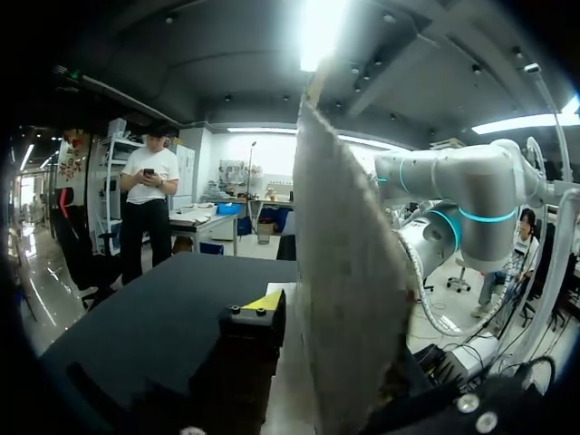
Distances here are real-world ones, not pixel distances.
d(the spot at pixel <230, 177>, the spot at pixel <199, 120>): 1.79 m
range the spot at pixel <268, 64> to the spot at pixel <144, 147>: 2.77 m
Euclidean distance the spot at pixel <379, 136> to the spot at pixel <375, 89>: 1.91 m
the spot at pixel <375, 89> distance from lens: 2.45 m
